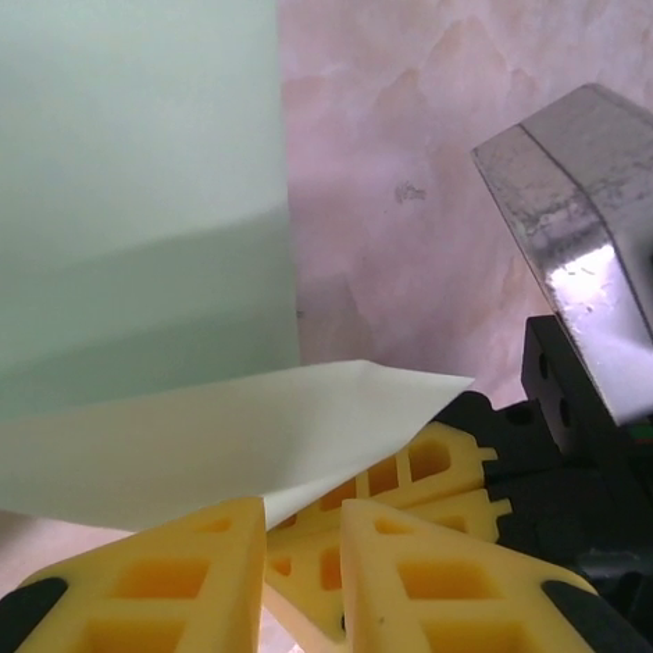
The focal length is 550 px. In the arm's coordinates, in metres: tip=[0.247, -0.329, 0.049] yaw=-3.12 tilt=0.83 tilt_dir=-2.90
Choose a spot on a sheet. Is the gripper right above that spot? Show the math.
Sheet: at (74, 195)
Going straight down, the gripper lands at: (289, 514)
Offset right in the picture: about -0.019 m
Offset up in the picture: about 0.054 m
Picture right, in the arm's axes = (cos(yaw), sin(yaw)) = (cos(-3.12), sin(-3.12)) = (-1.000, -0.022)
Picture up, in the arm's axes = (-sin(yaw), cos(yaw)) = (0.022, -1.000)
Move = offset right * picture right + offset up * picture up = -0.019 * (-1.000, -0.022) + 0.054 * (0.022, -1.000) = (0.020, -0.054) m
Goal = tip + move = (0.247, -0.329) + (0.020, -0.054) = (0.267, -0.383) m
Distance to move = sqrt(0.020^2 + (-0.054)^2) = 0.058 m
Lined up (within 0.02 m)? 0.058 >= 0.02, so no
